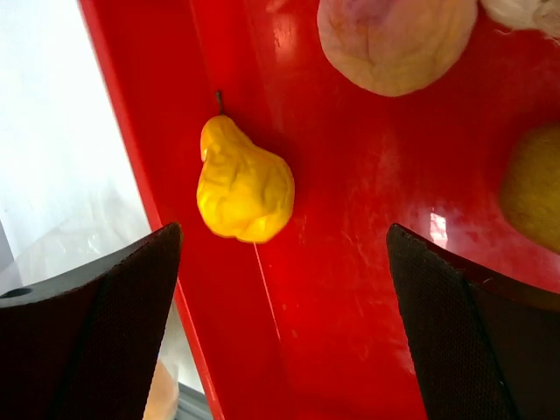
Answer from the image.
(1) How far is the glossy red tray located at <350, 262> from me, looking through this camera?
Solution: 22.6 centimeters
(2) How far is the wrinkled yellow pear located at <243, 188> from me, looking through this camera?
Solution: 19.2 centimeters
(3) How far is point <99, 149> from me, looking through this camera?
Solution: 33.6 centimeters
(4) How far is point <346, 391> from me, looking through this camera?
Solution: 26.0 centimeters
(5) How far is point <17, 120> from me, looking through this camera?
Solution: 40.0 centimeters
